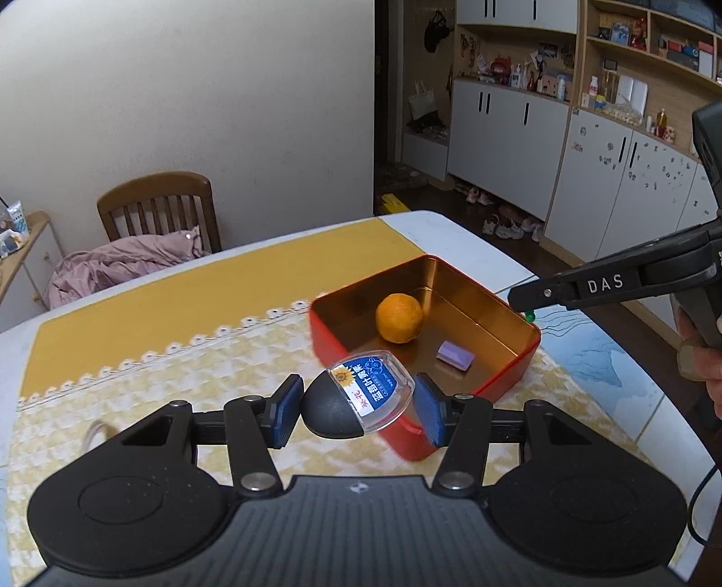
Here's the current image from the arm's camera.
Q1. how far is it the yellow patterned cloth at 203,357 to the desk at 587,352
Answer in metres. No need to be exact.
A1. 0.48 metres

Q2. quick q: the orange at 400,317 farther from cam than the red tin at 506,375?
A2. yep

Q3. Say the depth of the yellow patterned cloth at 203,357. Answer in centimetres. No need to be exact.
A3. 37 centimetres

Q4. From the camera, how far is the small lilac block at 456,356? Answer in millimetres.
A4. 343 millimetres

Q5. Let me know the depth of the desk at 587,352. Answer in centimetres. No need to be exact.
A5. 37 centimetres

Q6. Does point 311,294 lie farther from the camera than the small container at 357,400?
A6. yep

